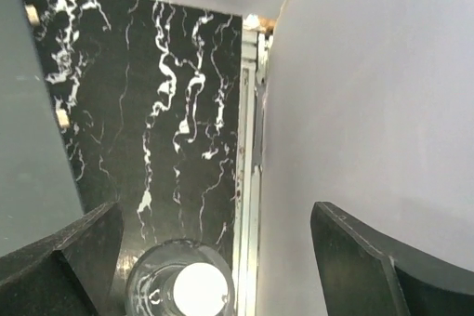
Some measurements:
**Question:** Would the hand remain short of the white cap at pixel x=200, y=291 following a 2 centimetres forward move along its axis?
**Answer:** No.

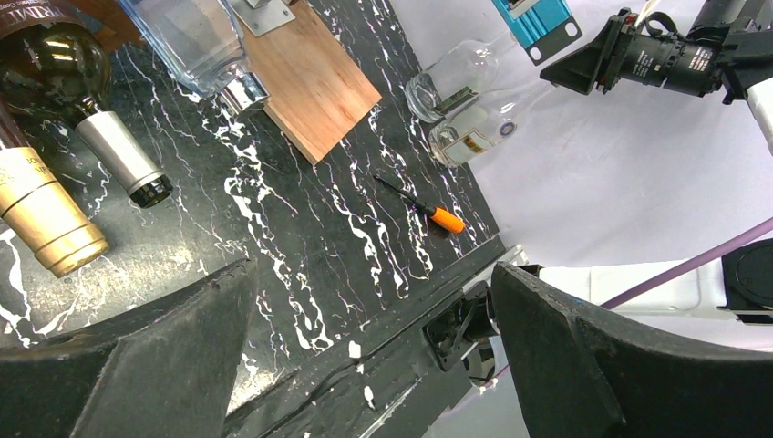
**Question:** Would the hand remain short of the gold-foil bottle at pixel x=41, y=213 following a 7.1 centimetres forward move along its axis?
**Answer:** No.

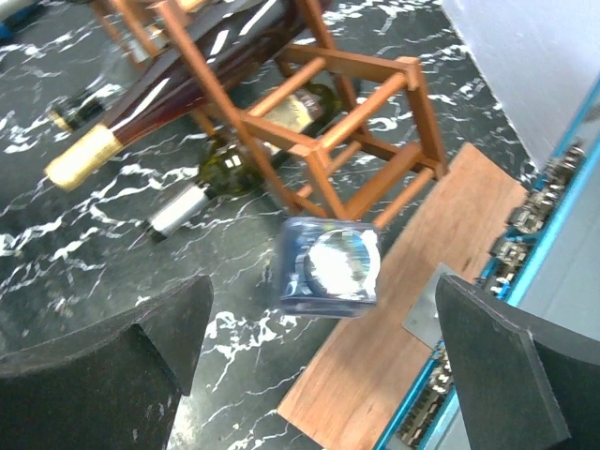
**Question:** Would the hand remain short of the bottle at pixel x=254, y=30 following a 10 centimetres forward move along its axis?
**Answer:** Yes.

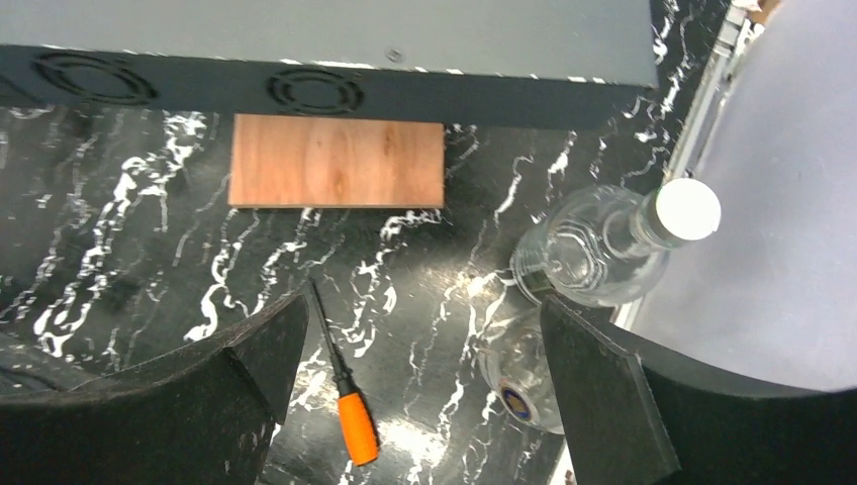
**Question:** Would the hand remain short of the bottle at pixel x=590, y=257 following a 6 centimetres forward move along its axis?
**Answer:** Yes.

